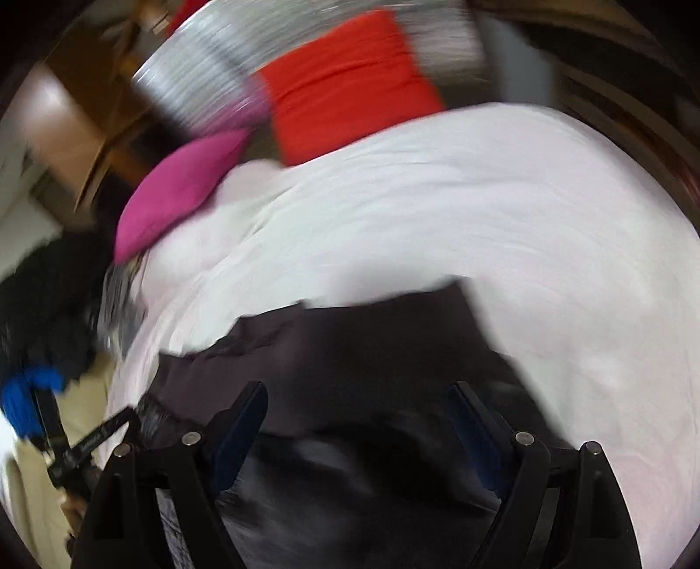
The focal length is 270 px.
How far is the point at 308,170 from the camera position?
1.441 feet

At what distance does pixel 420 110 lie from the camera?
452 mm

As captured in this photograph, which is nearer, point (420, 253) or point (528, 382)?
point (528, 382)

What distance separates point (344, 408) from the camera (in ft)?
0.51

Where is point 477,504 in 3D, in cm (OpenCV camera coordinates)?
(6.6, 10.7, 10.5)

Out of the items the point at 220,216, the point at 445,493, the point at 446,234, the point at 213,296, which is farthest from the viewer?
the point at 220,216

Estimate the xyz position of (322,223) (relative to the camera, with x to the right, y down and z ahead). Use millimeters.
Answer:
(-42, -108, 333)

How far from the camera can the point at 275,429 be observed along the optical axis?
0.16 m

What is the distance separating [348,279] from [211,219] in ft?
1.22

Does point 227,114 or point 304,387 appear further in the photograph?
point 227,114

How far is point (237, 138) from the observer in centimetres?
58.9

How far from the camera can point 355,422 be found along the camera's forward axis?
0.15 metres

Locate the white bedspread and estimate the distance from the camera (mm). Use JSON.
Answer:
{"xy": [503, 219], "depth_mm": 215}

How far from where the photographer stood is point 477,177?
0.838 feet

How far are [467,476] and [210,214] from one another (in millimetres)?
564

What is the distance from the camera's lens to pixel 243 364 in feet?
0.71

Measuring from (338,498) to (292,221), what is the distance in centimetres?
35.2

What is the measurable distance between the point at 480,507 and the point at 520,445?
7.9 cm
